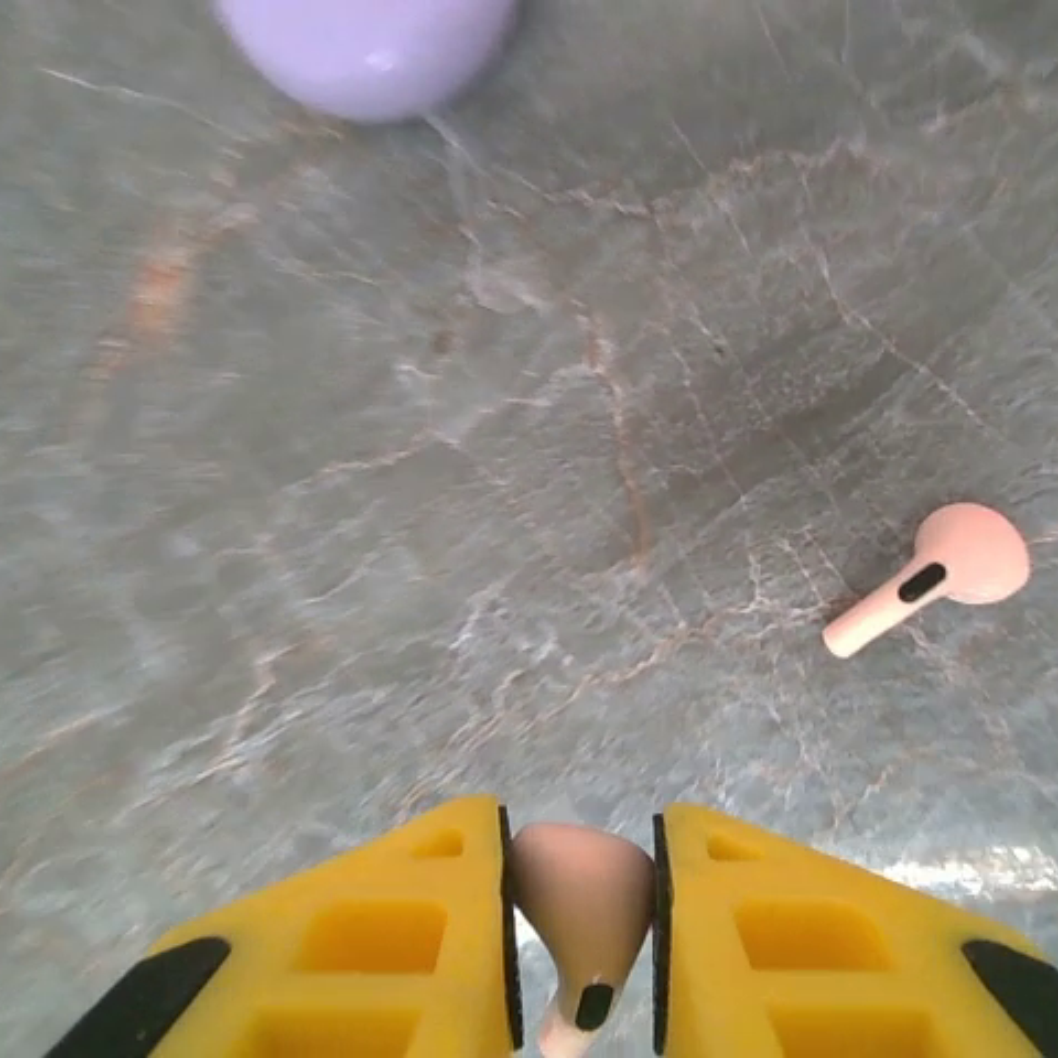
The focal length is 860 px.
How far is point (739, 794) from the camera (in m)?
0.149
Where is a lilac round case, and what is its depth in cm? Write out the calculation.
Position in the image: (360, 60)
Edges: (252, 61), (490, 61)
Size in pixels = 490 - 252 = 238 px
Actual size ≈ 3.7 cm
Depth = focal length · actual size / size in pixels = 860 · 3.7 / 238 = 13.4 cm
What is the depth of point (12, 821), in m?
0.186
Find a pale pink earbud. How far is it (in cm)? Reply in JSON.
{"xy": [973, 556], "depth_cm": 12.3}
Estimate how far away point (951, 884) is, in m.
0.143
